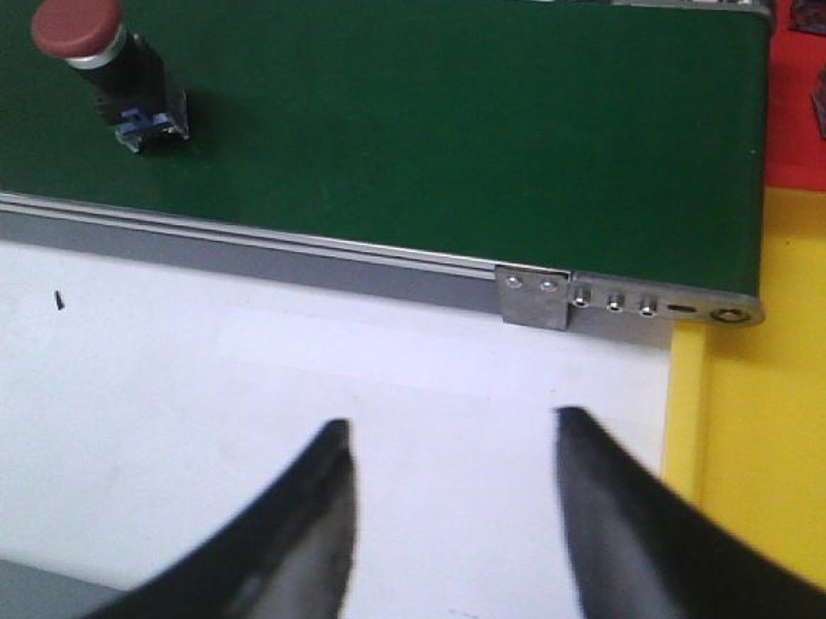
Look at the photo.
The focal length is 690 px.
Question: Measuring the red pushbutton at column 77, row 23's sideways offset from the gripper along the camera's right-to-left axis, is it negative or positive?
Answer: Positive

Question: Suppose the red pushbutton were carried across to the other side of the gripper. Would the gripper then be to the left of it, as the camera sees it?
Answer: Yes

